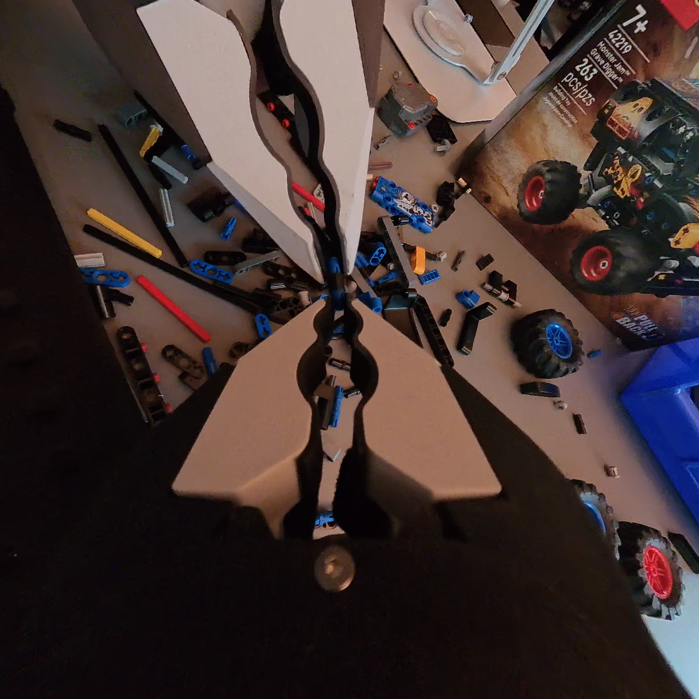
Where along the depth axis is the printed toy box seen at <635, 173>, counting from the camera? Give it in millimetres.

about 252 millimetres

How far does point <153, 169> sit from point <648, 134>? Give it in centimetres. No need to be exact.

about 32 centimetres

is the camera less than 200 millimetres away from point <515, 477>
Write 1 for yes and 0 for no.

1

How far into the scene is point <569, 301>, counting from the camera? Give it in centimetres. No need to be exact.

about 34 centimetres

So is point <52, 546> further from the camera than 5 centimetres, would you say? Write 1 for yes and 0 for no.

1

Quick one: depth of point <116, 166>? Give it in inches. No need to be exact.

about 7 inches

